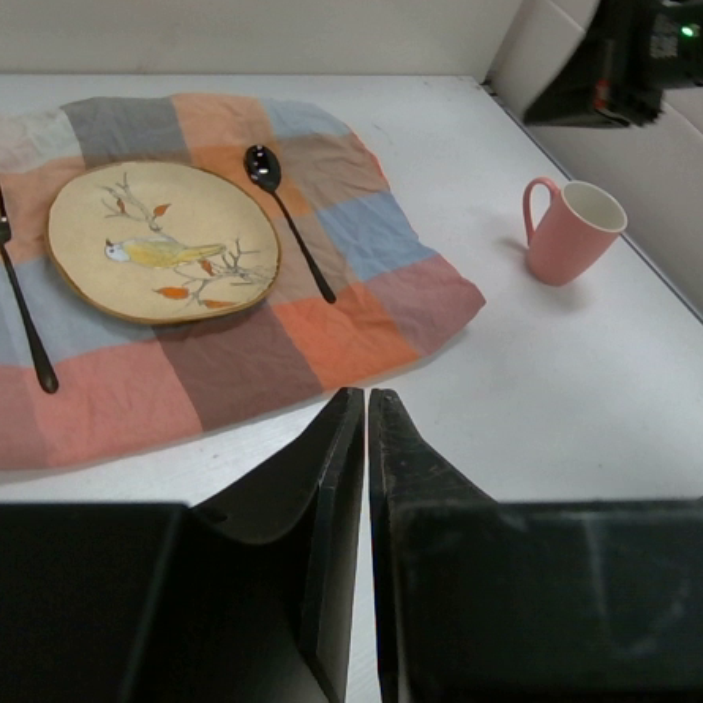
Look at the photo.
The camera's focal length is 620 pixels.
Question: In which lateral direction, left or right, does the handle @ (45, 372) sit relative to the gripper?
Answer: left

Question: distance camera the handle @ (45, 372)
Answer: approx. 441 mm

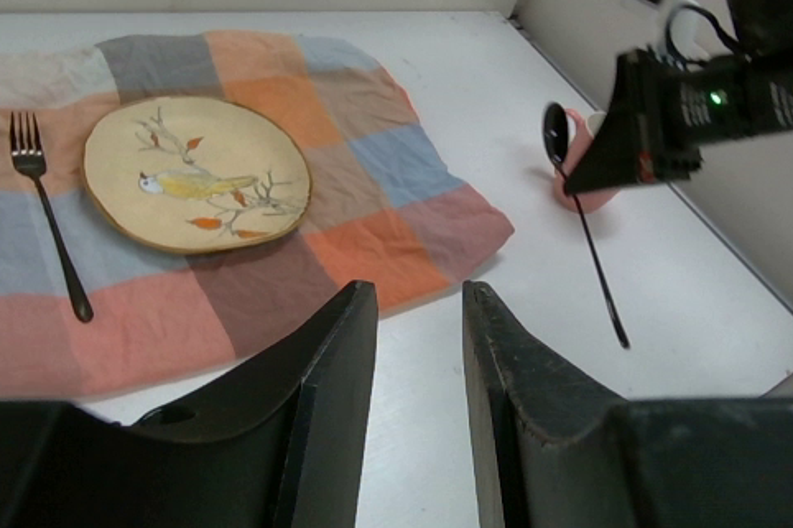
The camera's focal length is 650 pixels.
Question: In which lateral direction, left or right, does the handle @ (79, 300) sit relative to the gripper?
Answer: left

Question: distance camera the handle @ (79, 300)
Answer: approx. 467 mm

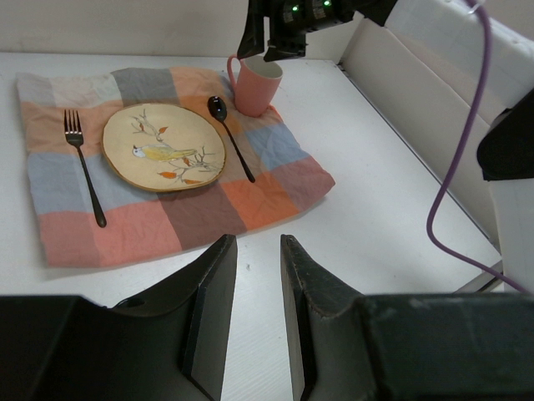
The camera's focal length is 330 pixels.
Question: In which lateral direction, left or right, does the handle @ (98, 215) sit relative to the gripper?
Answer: left

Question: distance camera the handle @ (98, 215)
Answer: approx. 438 mm

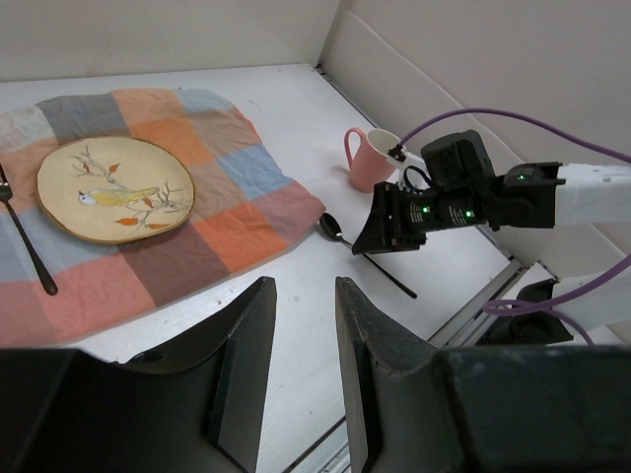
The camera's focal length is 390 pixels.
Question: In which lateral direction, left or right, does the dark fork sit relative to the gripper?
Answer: left

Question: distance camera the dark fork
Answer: approx. 427 mm

